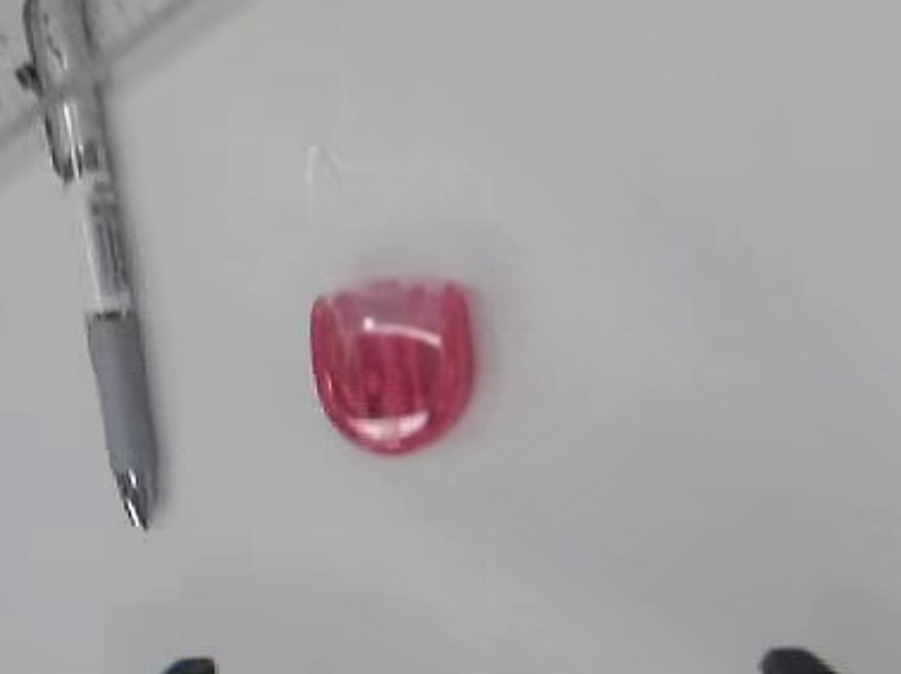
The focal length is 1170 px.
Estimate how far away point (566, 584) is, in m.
0.289
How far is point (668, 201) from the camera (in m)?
0.270
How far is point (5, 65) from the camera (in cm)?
29.2
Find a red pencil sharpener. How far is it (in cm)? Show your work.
Pixel: (394, 360)
Endpoints: (393, 279), (393, 453)
Span in pixels = 453 - 279 = 174 px
Actual span ≈ 4.1 cm
Distance from the camera = focal length · actual span / span in pixels = 1170 · 4.1 / 174 = 27.6 cm
